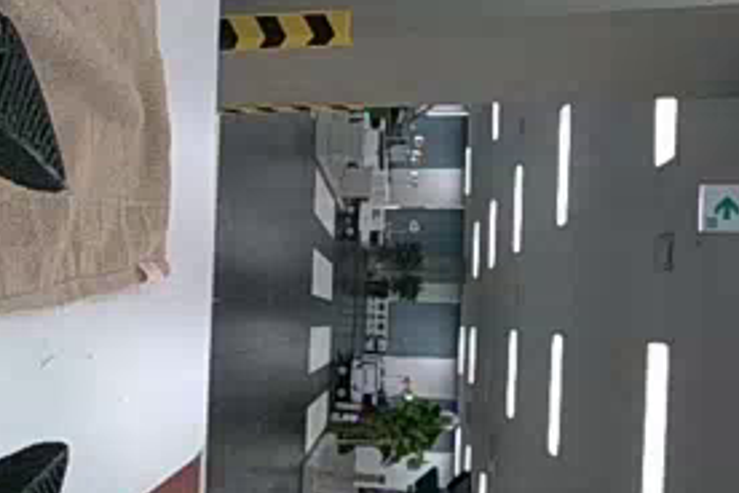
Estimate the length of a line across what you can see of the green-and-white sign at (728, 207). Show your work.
Real size ≈ 21.6 cm
Edges: (728, 186), (728, 231)
Size in pixels = 231 - 186 = 45 px
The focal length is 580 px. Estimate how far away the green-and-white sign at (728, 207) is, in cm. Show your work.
Distance = focal length * real size / size in pixels = 580 * 21.6 / 45 = 278.4 cm
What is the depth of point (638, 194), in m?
4.208
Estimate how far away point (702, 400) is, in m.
3.211
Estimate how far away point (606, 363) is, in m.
4.717
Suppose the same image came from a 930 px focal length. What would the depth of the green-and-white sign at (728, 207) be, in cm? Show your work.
Distance = focal length * real size / size in pixels = 930 * 21.6 / 45 = 446.4 cm
